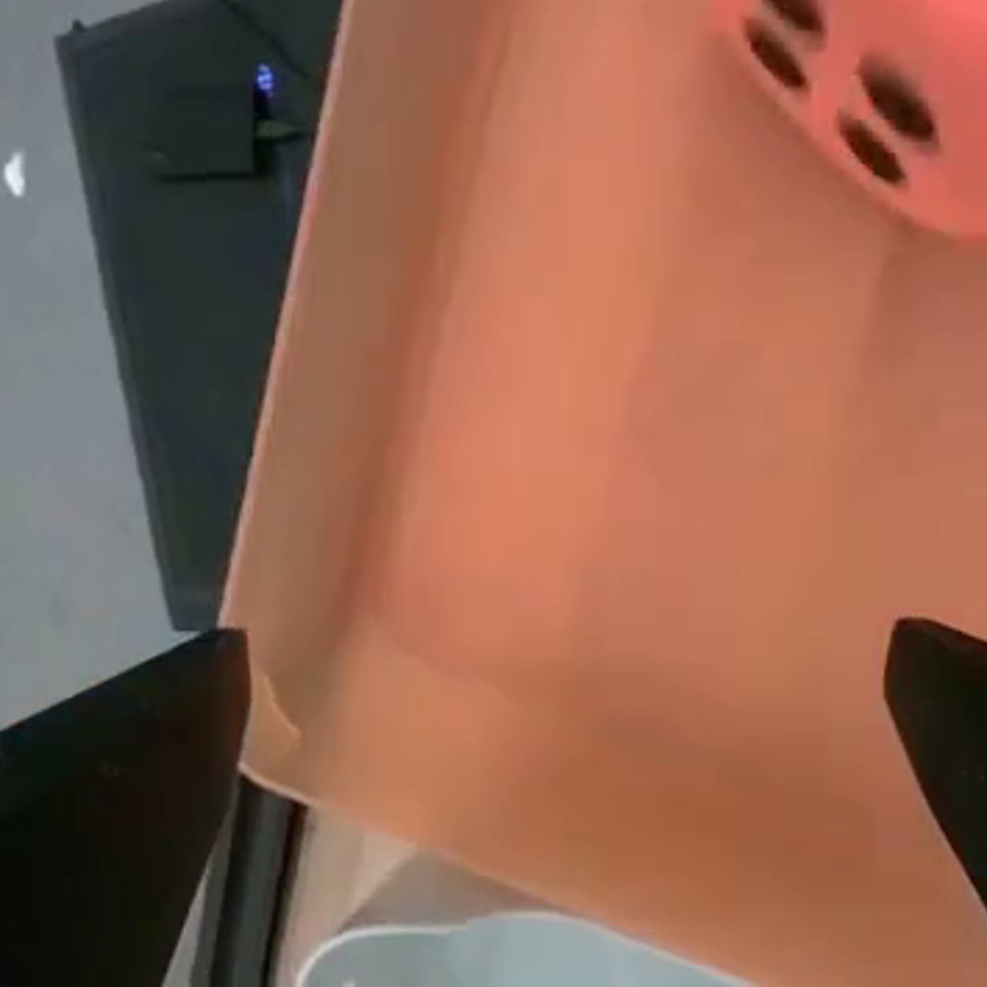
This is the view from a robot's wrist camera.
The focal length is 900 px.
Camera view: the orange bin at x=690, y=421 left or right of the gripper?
right

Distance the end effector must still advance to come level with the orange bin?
0.117 meters

